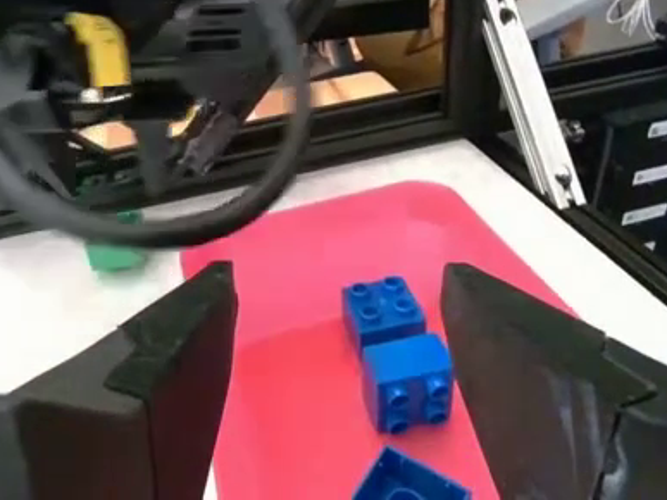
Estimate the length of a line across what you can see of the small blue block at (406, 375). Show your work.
Real span ≈ 3.4 cm
Opposite edges: (398, 339), (418, 423)
Apparent span = sqrt((418 - 398)^2 + (423 - 339)^2) = 86 px
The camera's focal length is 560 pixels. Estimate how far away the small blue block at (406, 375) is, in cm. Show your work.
Distance from the camera = focal length * real span / apparent span = 560 * 3.4 / 86 = 22.1 cm
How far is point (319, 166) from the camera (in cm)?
41.3
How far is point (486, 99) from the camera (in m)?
0.411
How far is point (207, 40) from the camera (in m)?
0.225
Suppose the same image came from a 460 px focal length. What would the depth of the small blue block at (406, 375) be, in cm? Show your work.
Distance from the camera = focal length * real span / apparent span = 460 * 3.4 / 86 = 18.2 cm
